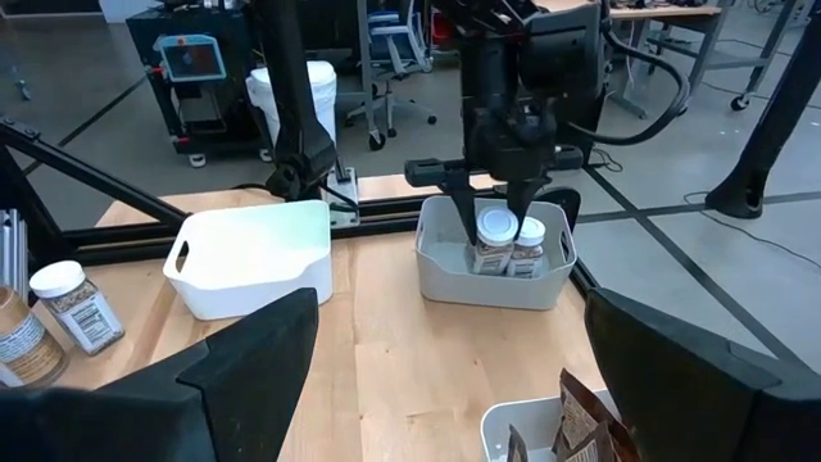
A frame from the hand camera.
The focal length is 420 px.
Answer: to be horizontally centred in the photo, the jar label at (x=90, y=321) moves right.
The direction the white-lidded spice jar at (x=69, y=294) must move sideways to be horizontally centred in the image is right.
